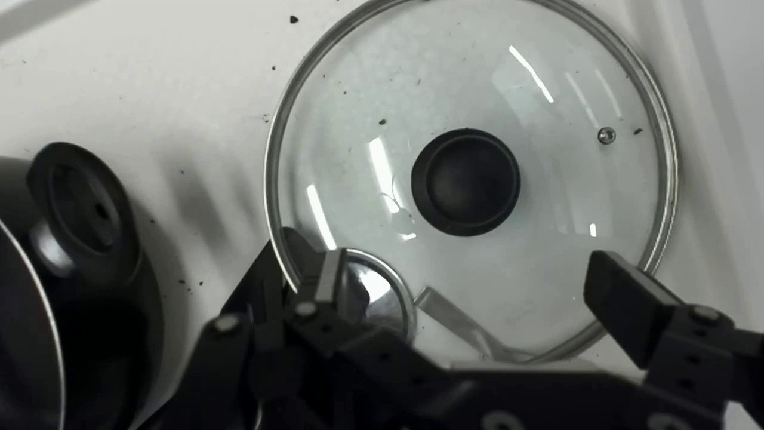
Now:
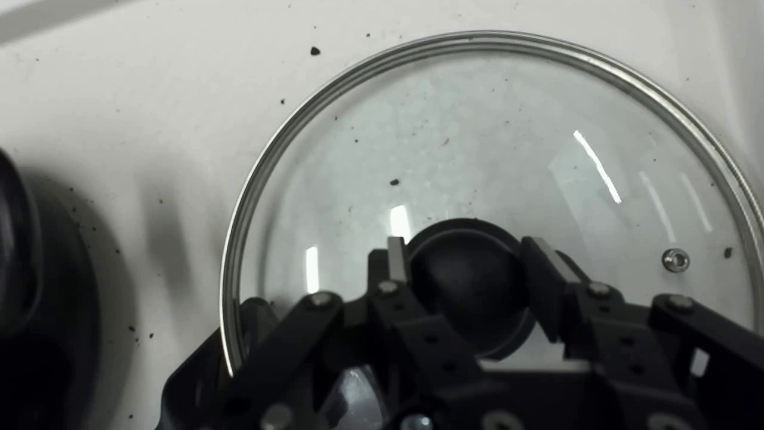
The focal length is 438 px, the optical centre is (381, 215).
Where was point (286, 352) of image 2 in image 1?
on the gripper
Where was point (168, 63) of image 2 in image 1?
[158, 48]
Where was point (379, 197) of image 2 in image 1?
[371, 137]
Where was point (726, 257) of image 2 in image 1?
[634, 134]
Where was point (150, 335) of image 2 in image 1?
[200, 284]
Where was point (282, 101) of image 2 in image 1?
[273, 68]
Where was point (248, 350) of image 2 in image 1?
[298, 270]
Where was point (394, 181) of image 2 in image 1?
[381, 121]
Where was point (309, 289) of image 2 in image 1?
[328, 219]
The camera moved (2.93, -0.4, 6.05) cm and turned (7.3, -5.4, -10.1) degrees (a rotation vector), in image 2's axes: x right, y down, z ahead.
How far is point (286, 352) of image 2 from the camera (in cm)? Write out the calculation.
Same point in image 1: it moves with the camera, so can't triangulate
Estimated depth ≈ 9.7 cm
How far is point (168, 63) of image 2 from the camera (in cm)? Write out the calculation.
Same point in image 1: (158, 48)
Lens distortion: small
Corrected for the turn = (158, 48) rotated by (-7.3, 5.4, 10.1) degrees = (241, 84)
Disparity in x = 241 − 168 = 73 px
Pixels from centre = 241 − 381 = -140 px
Depth = (focal length × move right − pixels from centre × move ahead) ÷ disparity = (438 × 2.93 − (-140) × 6.05) ÷ 73 = (1283.34 − (-847)) ÷ 73 = 2130.34 ÷ 73 = 29.2 cm
